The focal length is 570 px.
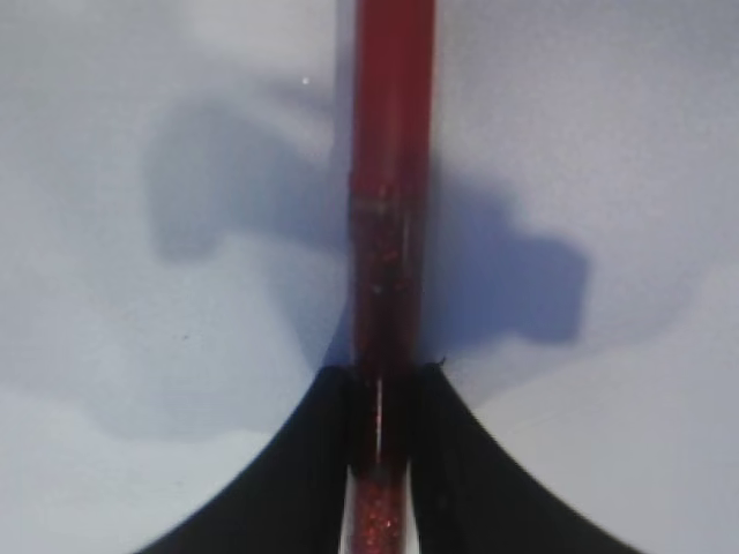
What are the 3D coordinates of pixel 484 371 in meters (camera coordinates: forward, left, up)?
(0.119, -0.024, -0.024)

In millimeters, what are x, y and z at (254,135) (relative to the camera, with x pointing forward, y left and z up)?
(100, 20, 21)

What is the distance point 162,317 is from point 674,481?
0.120 meters

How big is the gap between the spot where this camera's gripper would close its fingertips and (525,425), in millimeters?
32

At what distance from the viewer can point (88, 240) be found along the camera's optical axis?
0.106 meters

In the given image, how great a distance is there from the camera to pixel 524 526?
6.6 cm

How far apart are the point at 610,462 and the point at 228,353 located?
0.088 m

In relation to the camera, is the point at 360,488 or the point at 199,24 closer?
the point at 199,24

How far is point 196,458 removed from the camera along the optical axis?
0.125m

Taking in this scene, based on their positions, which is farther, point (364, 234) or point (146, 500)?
point (146, 500)

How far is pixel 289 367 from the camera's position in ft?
0.385

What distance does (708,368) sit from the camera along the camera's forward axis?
4.75 inches

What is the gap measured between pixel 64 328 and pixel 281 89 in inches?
2.51

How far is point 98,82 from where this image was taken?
0.314 feet

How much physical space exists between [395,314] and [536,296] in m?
0.029

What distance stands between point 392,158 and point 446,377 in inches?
1.93

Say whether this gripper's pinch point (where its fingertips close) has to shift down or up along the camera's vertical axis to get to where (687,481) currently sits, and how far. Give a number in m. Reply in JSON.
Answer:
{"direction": "down", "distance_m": 0.020}

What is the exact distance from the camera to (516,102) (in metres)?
0.099

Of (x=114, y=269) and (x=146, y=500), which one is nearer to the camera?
(x=114, y=269)

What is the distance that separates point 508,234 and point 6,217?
0.303ft

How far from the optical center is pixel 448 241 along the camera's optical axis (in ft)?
0.355

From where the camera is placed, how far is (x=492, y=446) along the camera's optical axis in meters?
0.087

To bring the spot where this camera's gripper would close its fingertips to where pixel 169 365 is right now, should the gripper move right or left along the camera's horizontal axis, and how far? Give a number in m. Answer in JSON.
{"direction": "left", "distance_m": 0.043}

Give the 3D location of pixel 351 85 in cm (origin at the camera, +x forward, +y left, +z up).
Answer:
(9.7, 0.3, 2.9)

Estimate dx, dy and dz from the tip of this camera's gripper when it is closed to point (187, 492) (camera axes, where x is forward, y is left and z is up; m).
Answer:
(0.008, 0.043, -0.021)
